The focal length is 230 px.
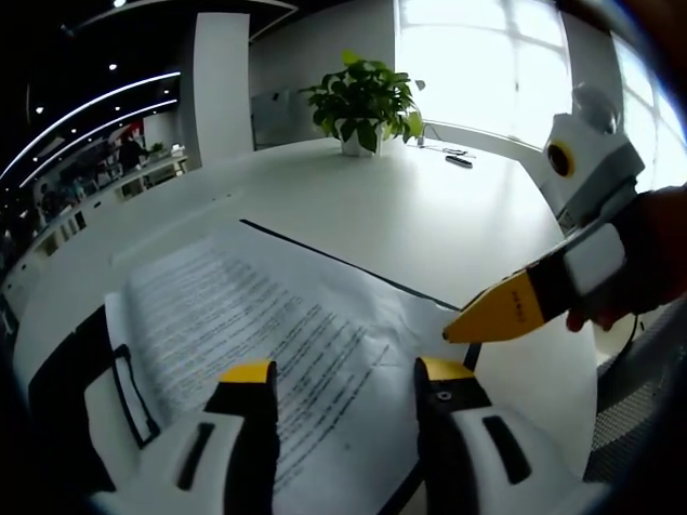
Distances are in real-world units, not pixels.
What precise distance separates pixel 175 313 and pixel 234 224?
167mm

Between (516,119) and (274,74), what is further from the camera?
(274,74)

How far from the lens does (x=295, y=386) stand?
0.108 metres

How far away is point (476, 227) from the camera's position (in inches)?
10.96

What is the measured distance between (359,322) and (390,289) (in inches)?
1.54

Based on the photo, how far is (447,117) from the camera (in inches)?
67.06

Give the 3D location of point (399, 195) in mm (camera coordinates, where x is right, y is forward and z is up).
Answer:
(96, 372, 107)

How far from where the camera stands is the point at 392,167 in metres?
0.554

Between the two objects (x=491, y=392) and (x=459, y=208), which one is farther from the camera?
(x=459, y=208)

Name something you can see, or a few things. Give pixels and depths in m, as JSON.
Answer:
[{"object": "page", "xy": [268, 324], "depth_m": 0.145}]

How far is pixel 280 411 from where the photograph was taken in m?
0.095

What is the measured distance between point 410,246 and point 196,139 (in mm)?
2760

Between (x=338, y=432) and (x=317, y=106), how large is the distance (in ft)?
2.652

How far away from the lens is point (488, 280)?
0.189 metres

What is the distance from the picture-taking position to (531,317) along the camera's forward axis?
0.221 ft

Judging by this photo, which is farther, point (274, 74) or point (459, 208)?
point (274, 74)

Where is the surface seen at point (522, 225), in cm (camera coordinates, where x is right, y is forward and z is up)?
(29.8, 29.2, 5.4)

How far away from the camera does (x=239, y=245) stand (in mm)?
235
